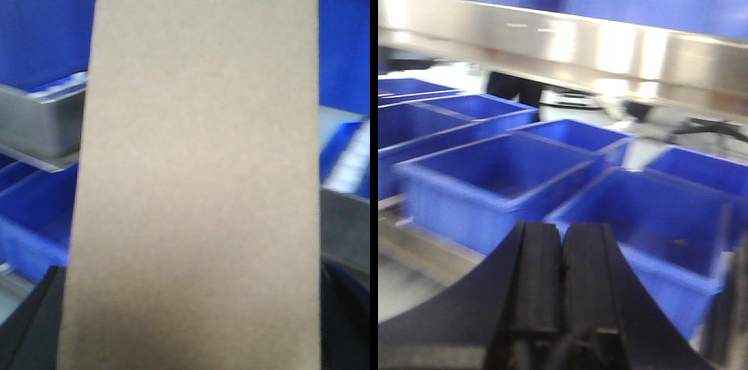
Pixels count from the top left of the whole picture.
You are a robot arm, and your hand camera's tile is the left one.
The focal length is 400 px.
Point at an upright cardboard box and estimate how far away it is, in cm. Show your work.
Location: (196, 187)
Edges: (76, 194), (319, 194)
Span in pixels = 319 − 76 = 243 px
Actual span ≈ 5.0 cm
Distance from the camera = focal length × actual span ÷ span in pixels = 400 × 5.0 ÷ 243 = 8.2 cm
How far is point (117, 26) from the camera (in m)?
0.087
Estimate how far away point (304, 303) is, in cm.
7.9
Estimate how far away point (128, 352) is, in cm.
7.6
